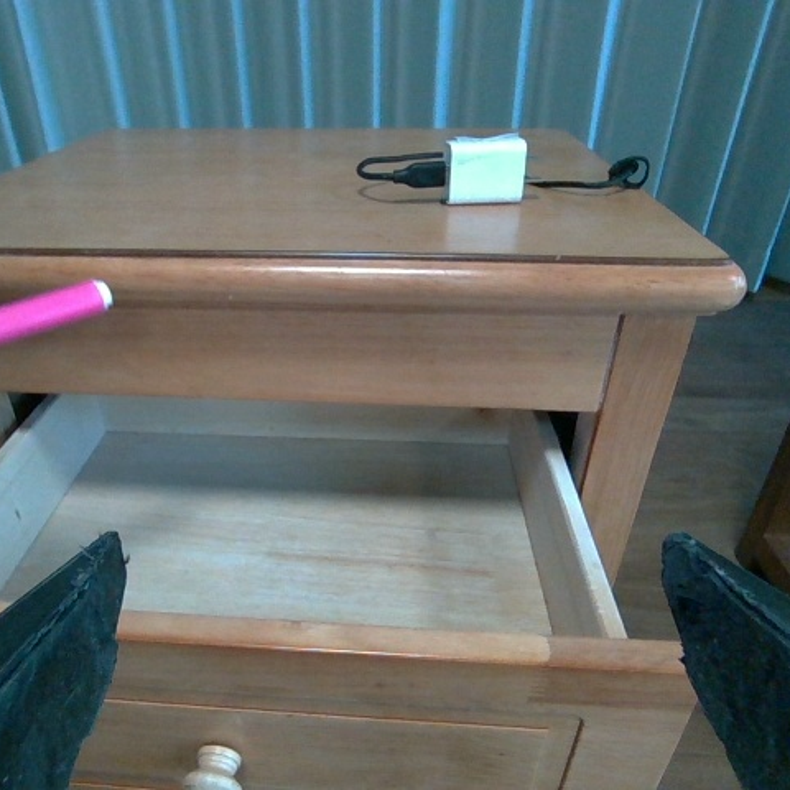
where's the round knob from the tool tip, lateral vertical and depth
Reply in plain English. Answer: Head 2.1 inches to the left, 8.0 inches down and 3.4 inches forward.
How far to the side of the end effector does the white adaptor lie? Reply in plain English. Answer: Estimate: 3.4 inches to the right.
The white adaptor: how far in front of the fingers, along the direction the hand points? Reply in plain English. Answer: 13.5 inches from the fingertips.
Please estimate how far the drawer located at [369, 599] lies ahead of the gripper tips along its pointing axis. Reply in plain English. Answer: About 8.3 inches, forward only.
